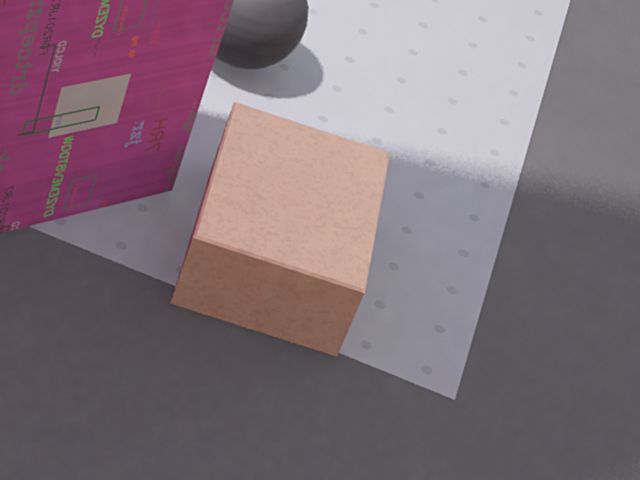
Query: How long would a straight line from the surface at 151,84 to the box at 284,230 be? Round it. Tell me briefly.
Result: Close to 6 centimeters.
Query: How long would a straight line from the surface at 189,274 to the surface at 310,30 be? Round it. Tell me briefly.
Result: Close to 16 centimeters.
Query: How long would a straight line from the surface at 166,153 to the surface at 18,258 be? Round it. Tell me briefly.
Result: Close to 6 centimeters.
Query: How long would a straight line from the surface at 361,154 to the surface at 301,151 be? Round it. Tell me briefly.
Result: Close to 2 centimeters.
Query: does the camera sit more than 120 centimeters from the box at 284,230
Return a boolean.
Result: false
